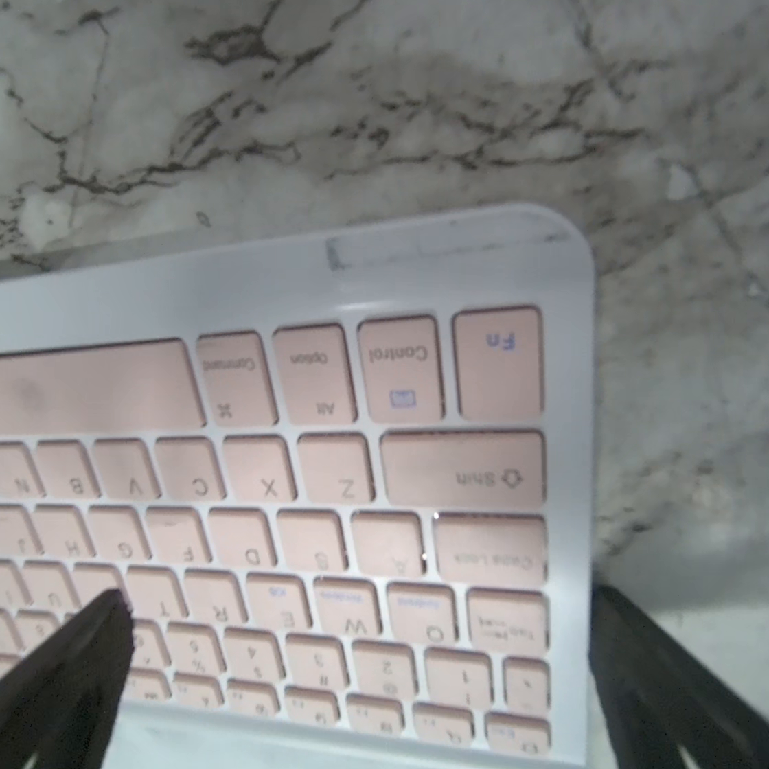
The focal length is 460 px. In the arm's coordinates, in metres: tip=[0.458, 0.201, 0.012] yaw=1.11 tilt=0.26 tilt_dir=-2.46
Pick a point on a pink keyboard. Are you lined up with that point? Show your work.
Pink keyboard: at (274, 471)
Going straight down, the gripper lands at: (364, 622)
Gap right in the picture ≈ -0.018 m
Gap up in the picture ≈ 0.032 m
Picture right, in the arm's axes = (cos(yaw), sin(yaw)) = (cos(1.11), sin(1.11)) = (0.445, 0.896)
Picture up, in the arm's axes = (-sin(yaw), cos(yaw)) = (-0.896, 0.445)
Move = gap right × picture right + gap up × picture up = -0.018 × (0.445, 0.896) + 0.032 × (-0.896, 0.445) = (-0.037, -0.002) m
Target = tip + move = (0.458, 0.201) + (-0.037, -0.002) = (0.421, 0.199) m
Distance to move = √((-0.037)² + (-0.002)²) = 0.037 m
Lined up (within 0.02 m)? 0.037 ≥ 0.02, so no
